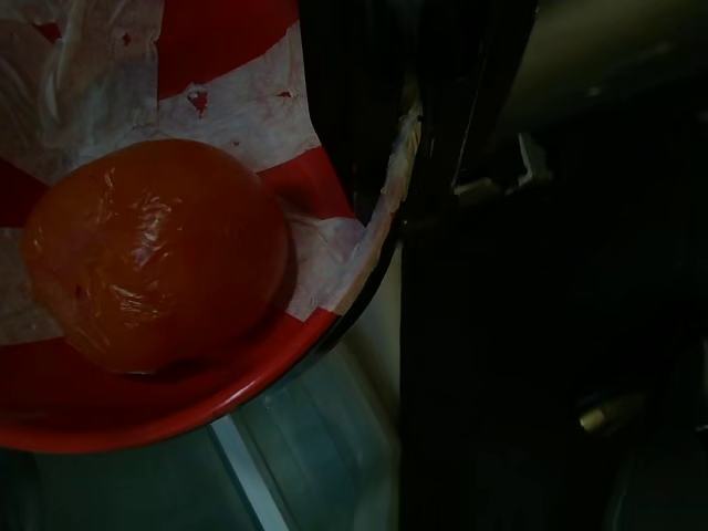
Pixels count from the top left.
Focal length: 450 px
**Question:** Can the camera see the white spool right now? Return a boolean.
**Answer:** False

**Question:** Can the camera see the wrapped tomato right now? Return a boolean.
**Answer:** True

